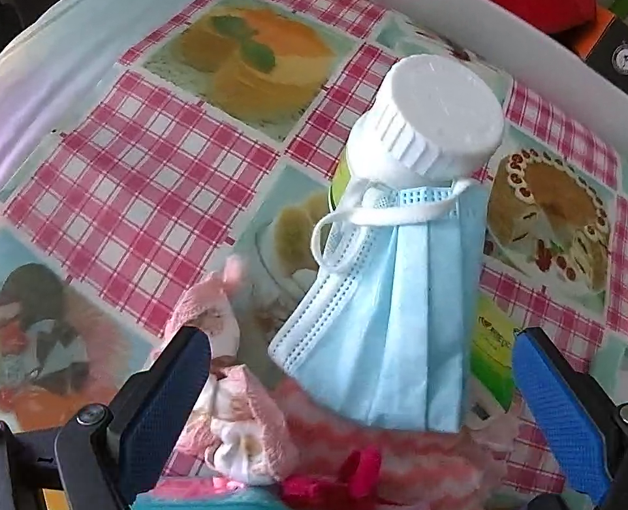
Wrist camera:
<question>Find which of point (181, 280) and point (369, 507) lies farther from the camera.</question>
<answer>Probably point (181, 280).</answer>
<question>Depth of point (198, 241) from the viewer?</question>
<answer>Roughly 0.204 metres from the viewpoint.</answer>
<question>Is the distance from the camera to point (519, 180) smaller than the distance from the camera to point (219, 337)? Answer yes or no.</question>
<answer>no</answer>
<question>Is point (453, 377) nearer than 0.06 metres to the camera or not? Answer yes or no.</question>
<answer>no</answer>
<question>Give me the depth of point (140, 29).</question>
<answer>The depth is 0.244 metres.</answer>
<question>Point (453, 377) from point (198, 241), distance?</question>
<answer>About 0.141 metres.</answer>
<question>How far off is point (181, 280) from point (219, 337)?</question>
<answer>About 0.054 metres, straight-line.</answer>
<question>Judging from the image, how far is point (369, 507) from point (519, 180)?</question>
<answer>My estimate is 0.232 metres.</answer>
